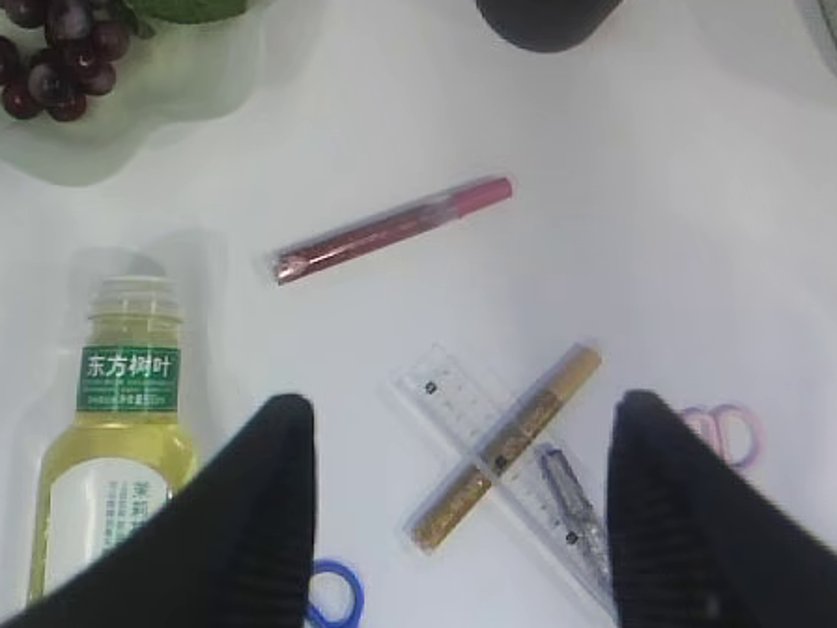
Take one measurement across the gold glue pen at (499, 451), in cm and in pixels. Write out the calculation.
True span: about 13.0 cm
Opposite edges: (417, 545), (589, 350)
Apparent span = sqrt((589 - 417)^2 + (545 - 350)^2) = 260 px
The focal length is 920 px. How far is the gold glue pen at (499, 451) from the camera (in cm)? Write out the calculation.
Distance = focal length * true span / apparent span = 920 * 13.0 / 260 = 46.0 cm
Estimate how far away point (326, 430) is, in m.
0.448
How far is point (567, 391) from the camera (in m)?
0.469
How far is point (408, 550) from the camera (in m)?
0.445
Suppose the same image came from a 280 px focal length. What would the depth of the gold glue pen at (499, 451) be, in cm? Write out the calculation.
Distance = focal length * true span / apparent span = 280 * 13.0 / 260 = 14.0 cm
